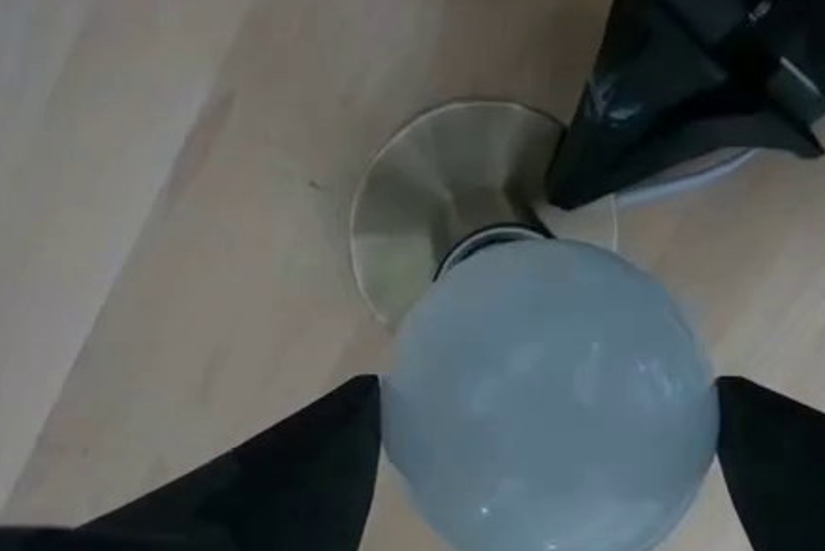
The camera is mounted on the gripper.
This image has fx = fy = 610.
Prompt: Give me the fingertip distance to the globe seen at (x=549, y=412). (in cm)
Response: ~1.2 centimetres

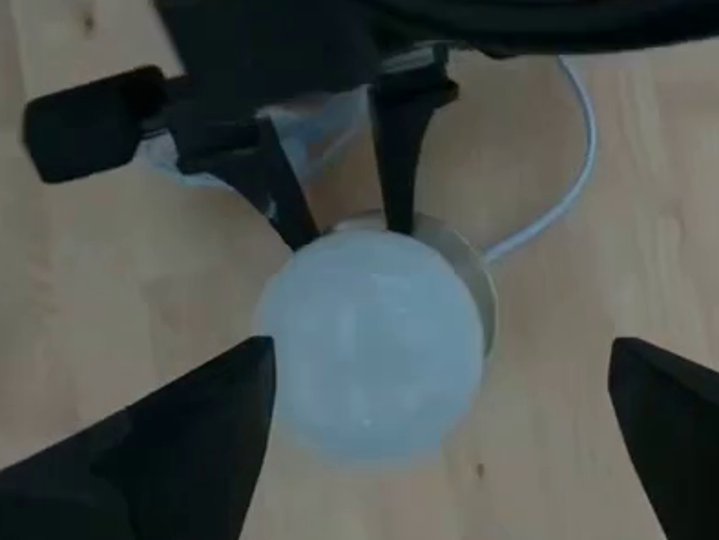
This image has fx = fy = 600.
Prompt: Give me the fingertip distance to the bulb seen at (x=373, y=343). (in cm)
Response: ~5.1 centimetres

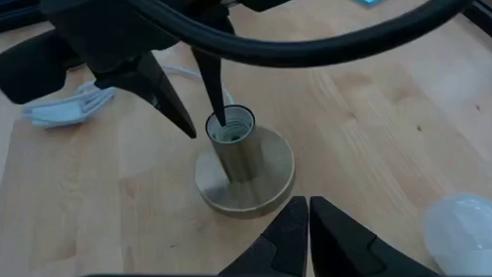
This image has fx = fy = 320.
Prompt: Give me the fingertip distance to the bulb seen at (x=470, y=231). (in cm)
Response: ~22.4 centimetres

